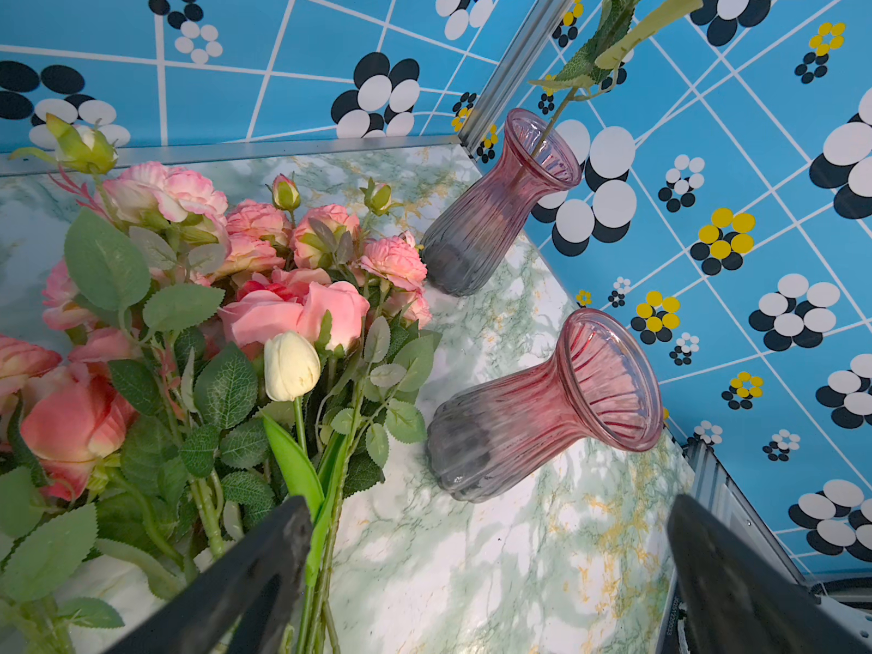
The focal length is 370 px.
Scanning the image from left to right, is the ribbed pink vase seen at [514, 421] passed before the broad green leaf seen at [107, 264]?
no
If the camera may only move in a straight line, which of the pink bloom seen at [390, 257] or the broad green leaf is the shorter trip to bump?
the broad green leaf
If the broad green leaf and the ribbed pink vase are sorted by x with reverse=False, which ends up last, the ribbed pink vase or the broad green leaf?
the ribbed pink vase
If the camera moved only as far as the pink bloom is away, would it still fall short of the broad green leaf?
no
